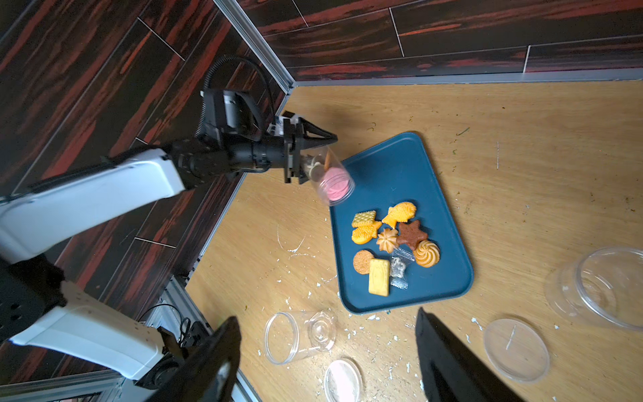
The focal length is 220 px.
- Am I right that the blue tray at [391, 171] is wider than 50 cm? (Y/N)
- N.
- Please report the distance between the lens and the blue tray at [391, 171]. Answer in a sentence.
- In this image, the depth of the blue tray at [391, 171] is roughly 46.7 cm.
